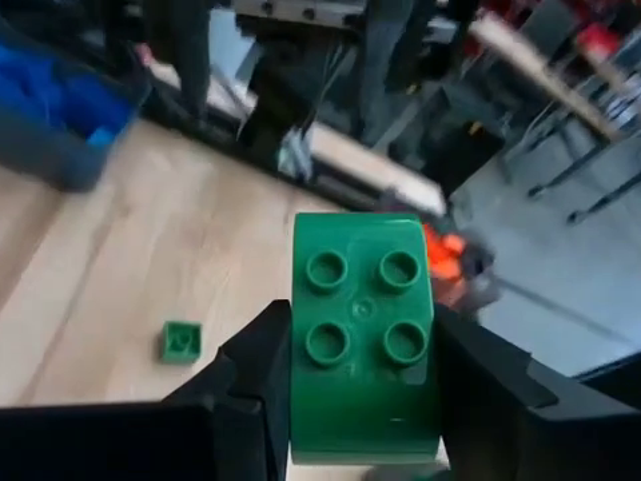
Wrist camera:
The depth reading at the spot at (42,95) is 0.5m.
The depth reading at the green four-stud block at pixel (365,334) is 0.1m.
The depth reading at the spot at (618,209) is 4.6m.
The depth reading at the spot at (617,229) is 4.3m.
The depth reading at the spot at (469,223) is 2.8m.
